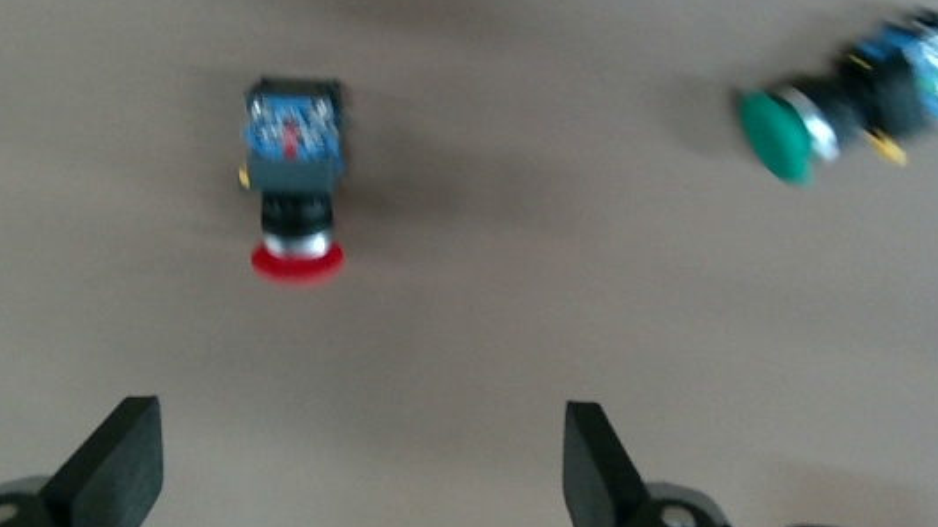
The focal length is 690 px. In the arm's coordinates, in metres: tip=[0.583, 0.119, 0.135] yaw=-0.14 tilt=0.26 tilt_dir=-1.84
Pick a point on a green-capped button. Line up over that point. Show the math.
Green-capped button: at (844, 109)
Where the gripper would land: (395, 185)
Error right in the picture ≈ 0.167 m
Error up in the picture ≈ 0.041 m
Picture right, in the arm's axes = (cos(yaw), sin(yaw)) = (cos(-0.14), sin(-0.14)) = (0.990, -0.140)
Picture up, in the arm's axes = (-sin(yaw), cos(yaw)) = (0.140, 0.990)
Move = error right * picture right + error up * picture up = 0.167 * (0.990, -0.140) + 0.041 * (0.140, 0.990) = (0.171, 0.017) m
Goal = tip + move = (0.583, 0.119) + (0.171, 0.017) = (0.754, 0.136) m
Distance to move = sqrt(0.171^2 + 0.017^2) = 0.172 m
Lined up to begin with (within 0.02 m)? 0.172 >= 0.02, so no
